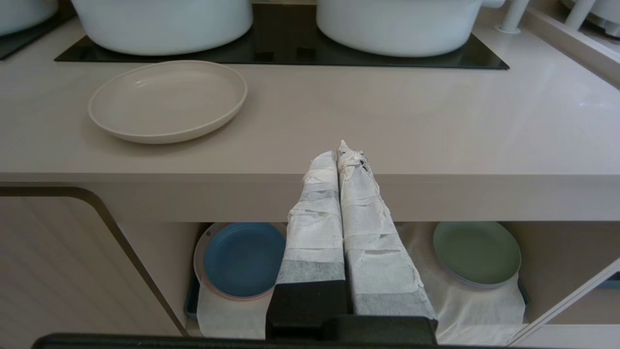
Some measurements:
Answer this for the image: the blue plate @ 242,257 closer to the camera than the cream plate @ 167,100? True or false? False
